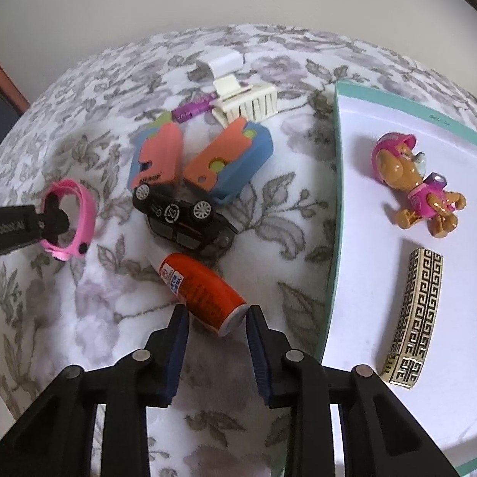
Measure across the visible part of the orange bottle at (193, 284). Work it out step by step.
Actual span ≈ 2.3 cm
Edges: (179, 300), (208, 268)
Apparent span = √((208 − 179)² + (300 − 268)²) = 43 px
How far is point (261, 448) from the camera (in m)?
0.10
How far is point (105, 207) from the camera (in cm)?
18.6
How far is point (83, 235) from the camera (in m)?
0.14
